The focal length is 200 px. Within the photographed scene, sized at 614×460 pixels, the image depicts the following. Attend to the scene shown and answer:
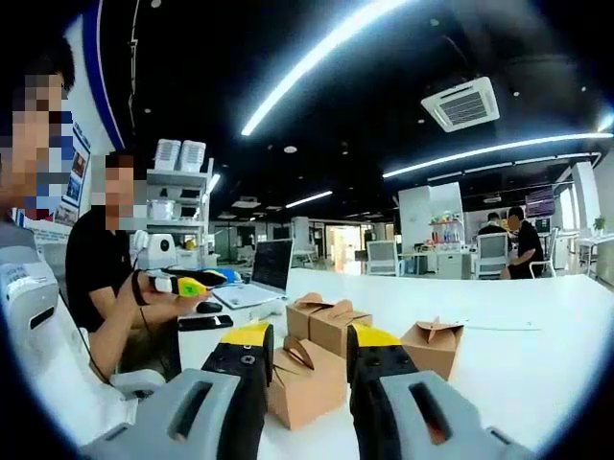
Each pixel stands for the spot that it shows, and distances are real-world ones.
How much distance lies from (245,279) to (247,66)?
2.050m

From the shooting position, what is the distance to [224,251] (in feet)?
19.128

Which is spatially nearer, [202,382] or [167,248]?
[202,382]

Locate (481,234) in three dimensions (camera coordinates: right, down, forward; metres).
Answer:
(2.085, 0.038, 1.818)

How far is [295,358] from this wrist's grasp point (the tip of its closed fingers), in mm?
150

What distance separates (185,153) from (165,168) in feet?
0.998

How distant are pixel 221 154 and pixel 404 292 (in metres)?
3.756

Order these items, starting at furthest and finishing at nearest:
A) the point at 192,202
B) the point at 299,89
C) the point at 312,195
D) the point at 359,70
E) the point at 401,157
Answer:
the point at 312,195 → the point at 401,157 → the point at 192,202 → the point at 299,89 → the point at 359,70

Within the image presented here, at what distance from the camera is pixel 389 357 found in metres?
0.064

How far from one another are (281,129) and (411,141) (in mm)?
2157

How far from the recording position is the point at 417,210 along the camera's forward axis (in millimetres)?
4817

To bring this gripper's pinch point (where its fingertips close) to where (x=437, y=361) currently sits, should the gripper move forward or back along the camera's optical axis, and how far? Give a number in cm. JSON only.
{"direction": "forward", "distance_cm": 6.7}

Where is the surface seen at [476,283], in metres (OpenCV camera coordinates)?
(0.801, 0.252, 0.708)

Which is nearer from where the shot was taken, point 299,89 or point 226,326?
point 226,326

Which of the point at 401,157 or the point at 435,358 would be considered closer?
the point at 435,358

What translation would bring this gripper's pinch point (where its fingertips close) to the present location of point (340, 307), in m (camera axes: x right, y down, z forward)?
(0.050, 0.102, 0.267)

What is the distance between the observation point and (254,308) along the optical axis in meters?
0.686

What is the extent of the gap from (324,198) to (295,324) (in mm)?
5499

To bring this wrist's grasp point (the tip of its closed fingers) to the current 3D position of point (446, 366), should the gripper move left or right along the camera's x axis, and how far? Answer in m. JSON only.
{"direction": "right", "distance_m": 0.176}

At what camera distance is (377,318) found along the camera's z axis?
1.779 ft

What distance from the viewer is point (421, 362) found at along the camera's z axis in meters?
0.212

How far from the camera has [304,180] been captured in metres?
4.785

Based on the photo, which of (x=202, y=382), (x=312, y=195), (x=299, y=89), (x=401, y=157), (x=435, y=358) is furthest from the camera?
(x=312, y=195)

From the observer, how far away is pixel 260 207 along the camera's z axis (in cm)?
582.7

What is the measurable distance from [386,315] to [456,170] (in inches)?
197.07

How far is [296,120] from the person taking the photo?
2.577m

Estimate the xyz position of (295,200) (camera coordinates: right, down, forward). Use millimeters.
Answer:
(-432, -859, 5660)
